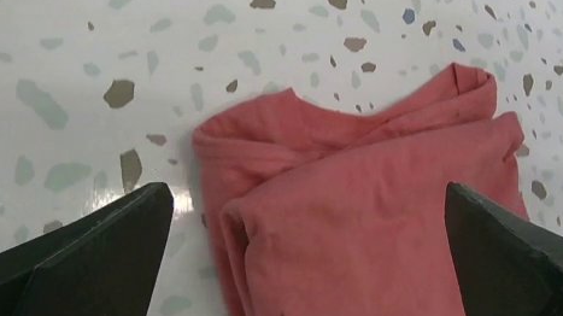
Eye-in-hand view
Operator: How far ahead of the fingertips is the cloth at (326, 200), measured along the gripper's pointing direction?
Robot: 2.3 inches
